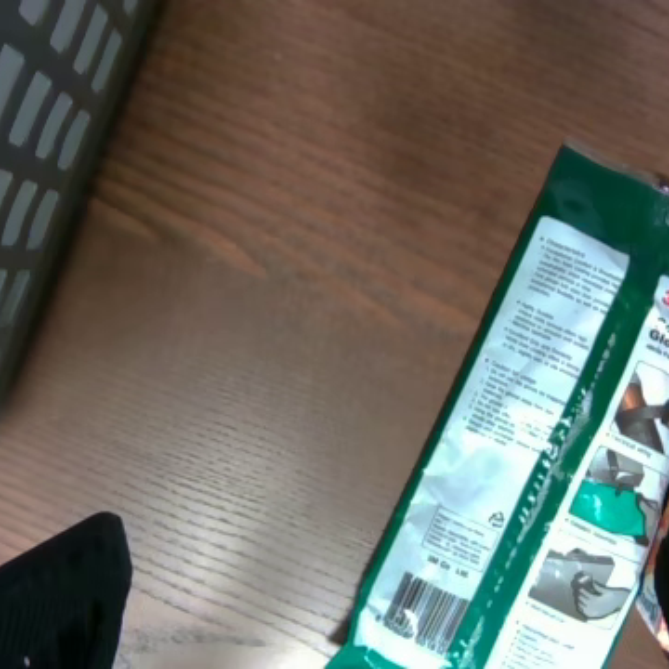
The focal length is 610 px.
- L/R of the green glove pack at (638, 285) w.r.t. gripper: right
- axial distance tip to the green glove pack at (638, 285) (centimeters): 22.1
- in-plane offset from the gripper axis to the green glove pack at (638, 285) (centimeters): right 12.9, down 4.2
